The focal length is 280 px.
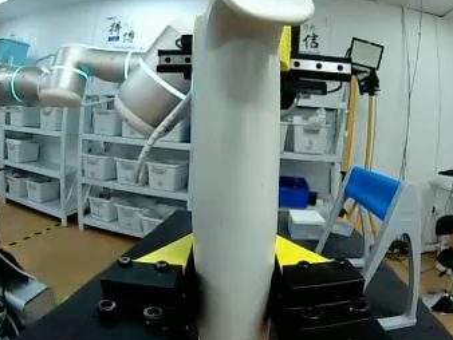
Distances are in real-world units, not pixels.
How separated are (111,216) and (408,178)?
118.56 inches

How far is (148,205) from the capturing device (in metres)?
2.63

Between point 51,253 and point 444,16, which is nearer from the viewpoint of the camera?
point 51,253

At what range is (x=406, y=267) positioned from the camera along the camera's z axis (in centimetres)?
208.8

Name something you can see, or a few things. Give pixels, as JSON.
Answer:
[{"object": "pipette", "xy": [236, 184]}]

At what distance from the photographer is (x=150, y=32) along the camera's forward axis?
275.0cm

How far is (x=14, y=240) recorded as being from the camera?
1954 millimetres

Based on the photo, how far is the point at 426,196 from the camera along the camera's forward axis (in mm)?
2509

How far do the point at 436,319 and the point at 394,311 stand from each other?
0.09 meters

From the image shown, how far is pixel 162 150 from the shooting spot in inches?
111.04

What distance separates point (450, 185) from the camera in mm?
1886

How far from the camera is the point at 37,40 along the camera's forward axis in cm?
299.7

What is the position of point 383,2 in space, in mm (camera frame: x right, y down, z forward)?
(1720, -1772, 2314)

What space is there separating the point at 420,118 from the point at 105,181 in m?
3.20

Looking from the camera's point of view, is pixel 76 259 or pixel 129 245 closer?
pixel 76 259

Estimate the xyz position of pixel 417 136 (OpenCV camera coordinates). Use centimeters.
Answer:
(199.7, -29.9, 246.2)

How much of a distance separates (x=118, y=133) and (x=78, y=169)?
555 millimetres
